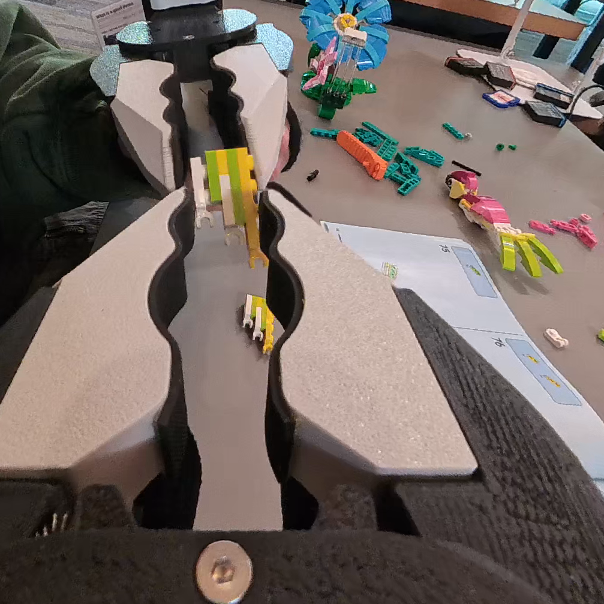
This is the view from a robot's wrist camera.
[INFO] farther one between the point at x=90, y=344 and the point at x=500, y=288: The point at x=500, y=288
[INFO] lens-to-point at x=415, y=306 distance: 9.6 cm
[INFO] sensor-to-point at x=79, y=423 distance: 6.8 cm
[INFO] the point at x=552, y=189 distance from viewpoint: 55.4 cm
[INFO] the point at x=572, y=103 z-depth: 74.3 cm
[INFO] measured distance the point at x=500, y=288 to the point at x=90, y=344: 36.8 cm
